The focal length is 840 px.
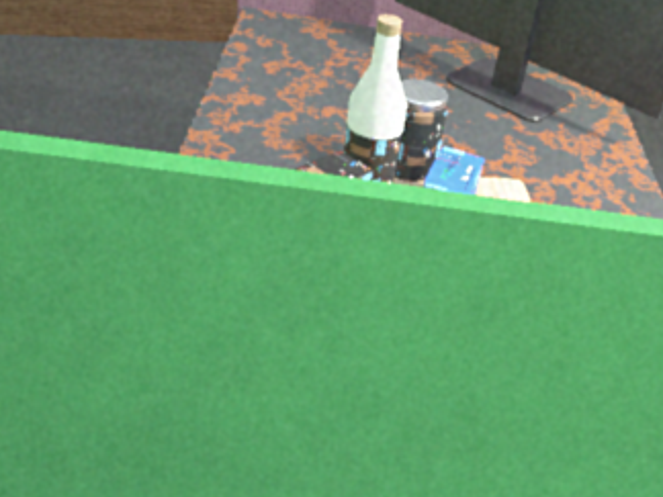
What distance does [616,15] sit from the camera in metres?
1.417

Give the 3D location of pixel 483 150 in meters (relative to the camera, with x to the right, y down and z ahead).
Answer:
(0.264, -0.171, 1.434)

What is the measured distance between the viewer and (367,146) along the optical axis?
3.695 feet

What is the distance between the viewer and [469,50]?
1.771 m

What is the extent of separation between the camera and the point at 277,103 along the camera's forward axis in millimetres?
1486

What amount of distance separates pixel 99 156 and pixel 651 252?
368 millimetres

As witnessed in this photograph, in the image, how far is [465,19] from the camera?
5.363 ft

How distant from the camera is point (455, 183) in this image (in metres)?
1.195

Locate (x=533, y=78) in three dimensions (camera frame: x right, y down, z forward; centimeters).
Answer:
(40.9, -34.6, 167.0)

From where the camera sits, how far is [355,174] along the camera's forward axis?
3.311ft

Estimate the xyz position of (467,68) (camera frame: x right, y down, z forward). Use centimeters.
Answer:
(27.4, -36.4, 167.1)

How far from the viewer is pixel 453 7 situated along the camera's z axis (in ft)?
5.389

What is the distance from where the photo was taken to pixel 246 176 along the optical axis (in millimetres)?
547
